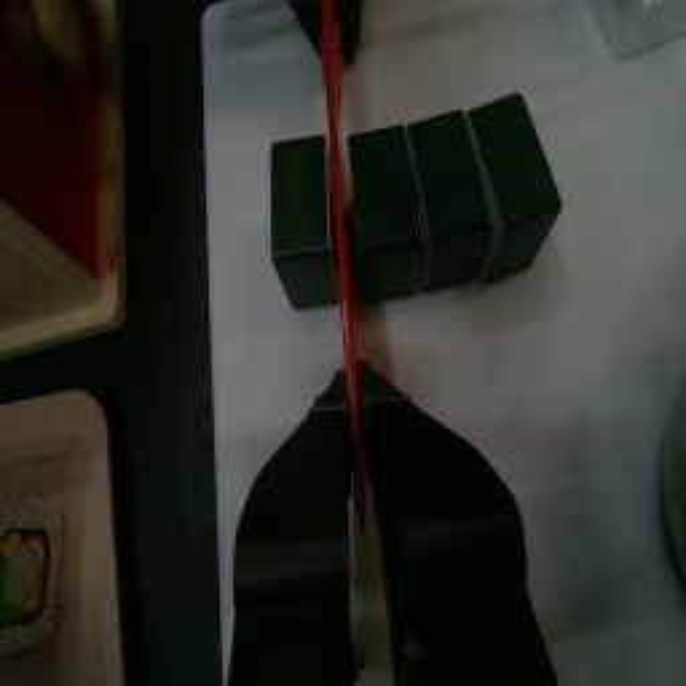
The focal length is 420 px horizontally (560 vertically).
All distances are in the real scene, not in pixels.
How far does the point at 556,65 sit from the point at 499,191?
0.280ft

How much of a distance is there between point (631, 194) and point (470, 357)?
82 millimetres

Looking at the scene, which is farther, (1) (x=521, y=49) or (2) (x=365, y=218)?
(1) (x=521, y=49)

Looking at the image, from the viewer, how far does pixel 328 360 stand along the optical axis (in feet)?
0.536

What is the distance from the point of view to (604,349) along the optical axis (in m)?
0.155

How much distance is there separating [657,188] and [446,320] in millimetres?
93

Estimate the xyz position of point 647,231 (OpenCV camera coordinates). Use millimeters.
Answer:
(117, -33, 161)

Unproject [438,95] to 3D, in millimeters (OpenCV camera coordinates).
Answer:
(40, -81, 179)

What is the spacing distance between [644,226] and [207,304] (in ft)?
0.573

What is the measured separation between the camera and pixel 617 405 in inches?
5.95

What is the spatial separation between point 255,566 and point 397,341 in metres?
0.103

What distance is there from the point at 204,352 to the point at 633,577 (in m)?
0.167

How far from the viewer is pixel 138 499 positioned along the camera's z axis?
16.1cm

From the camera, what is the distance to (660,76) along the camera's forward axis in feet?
0.564

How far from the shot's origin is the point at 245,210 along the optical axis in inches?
7.00

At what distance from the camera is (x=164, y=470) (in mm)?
162

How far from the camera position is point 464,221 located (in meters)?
0.128

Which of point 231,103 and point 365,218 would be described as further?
point 231,103

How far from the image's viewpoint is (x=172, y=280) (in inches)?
6.94

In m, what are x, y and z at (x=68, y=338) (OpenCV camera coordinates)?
(-0.115, -0.002, 0.174)

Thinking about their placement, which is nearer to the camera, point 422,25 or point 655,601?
point 655,601
